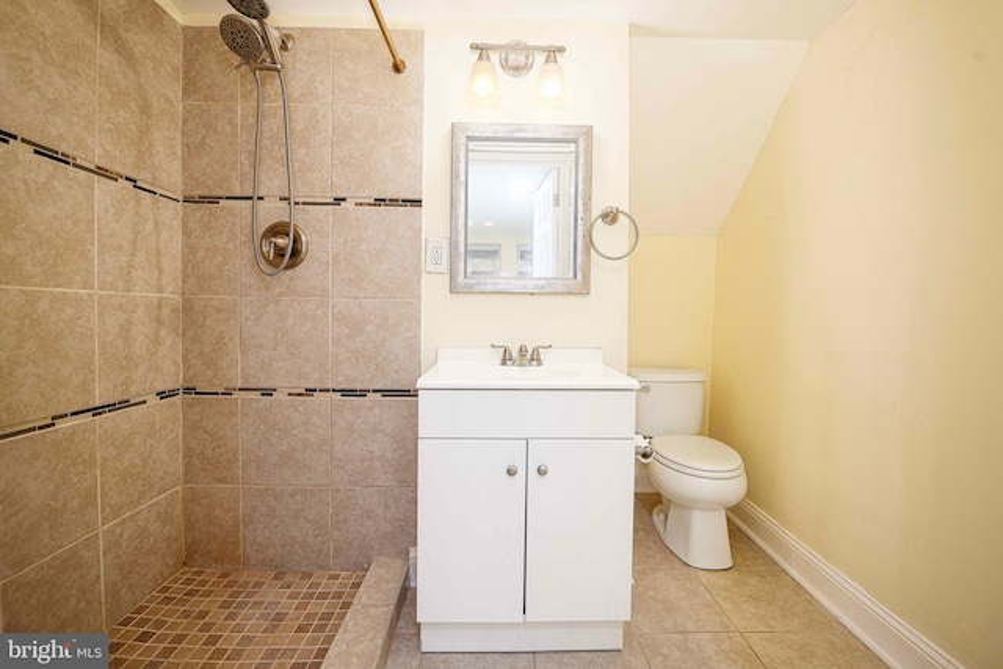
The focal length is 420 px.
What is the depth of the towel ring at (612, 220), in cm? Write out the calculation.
Edges: (614, 206), (614, 261)
Physical span: about 20.4 cm
Span in pixels = 261 - 206 = 55 px
Depth = focal length * physical span / span in pixels = 420 * 20.4 / 55 = 155.8 cm
